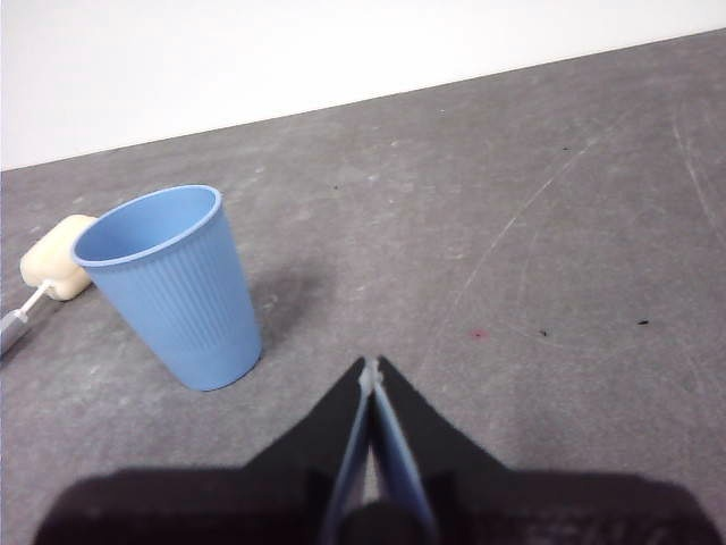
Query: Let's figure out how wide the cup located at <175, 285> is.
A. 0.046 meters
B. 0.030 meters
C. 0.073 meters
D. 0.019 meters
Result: C
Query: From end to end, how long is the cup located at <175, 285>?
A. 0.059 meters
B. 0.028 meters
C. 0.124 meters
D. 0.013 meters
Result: C
